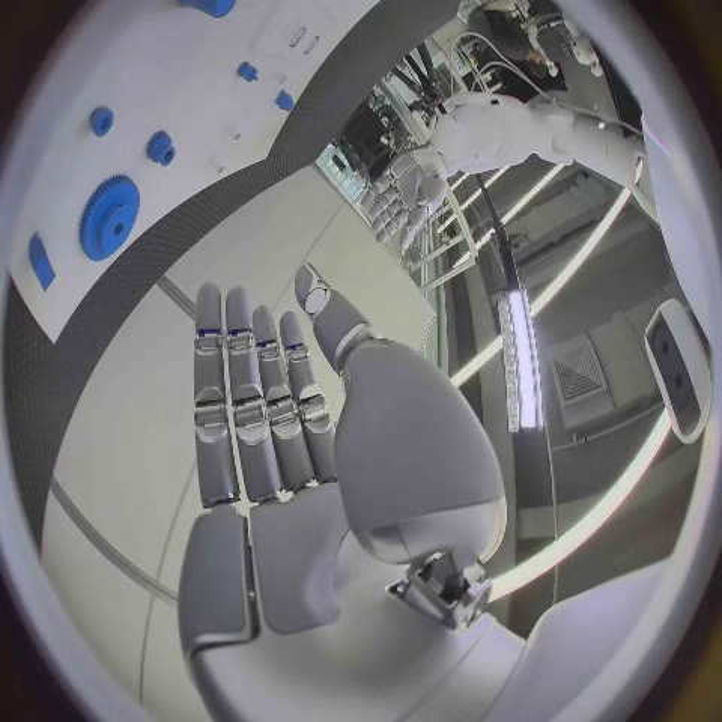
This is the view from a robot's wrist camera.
The estimated depth of the spot at pixel <518, 421> from the camera is 47 centimeters.
The distance from the camera to the spot at pixel <471, 313> is 243 centimeters.
The spot at pixel <370, 163> lies at roughly 150 centimeters from the camera.
Looking through the camera, the spot at pixel <507, 319> is about 53 centimeters away.
The spot at pixel <184, 223> is at a depth of 21 centimeters.
Looking at the spot at pixel <530, 420> and the spot at pixel <488, 385>, the camera sits closer to the spot at pixel <530, 420>.
